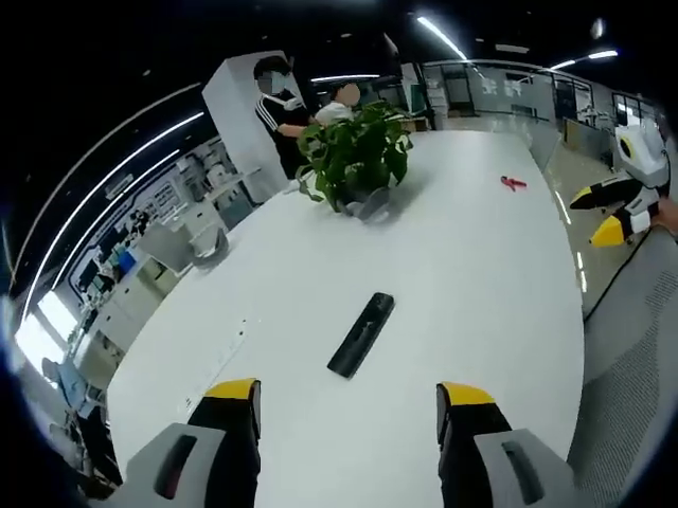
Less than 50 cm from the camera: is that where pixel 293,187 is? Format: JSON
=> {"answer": false}
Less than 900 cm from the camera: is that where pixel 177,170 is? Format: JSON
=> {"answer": true}
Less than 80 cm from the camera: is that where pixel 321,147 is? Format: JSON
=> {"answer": true}
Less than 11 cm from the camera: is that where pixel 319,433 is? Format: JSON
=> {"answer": false}
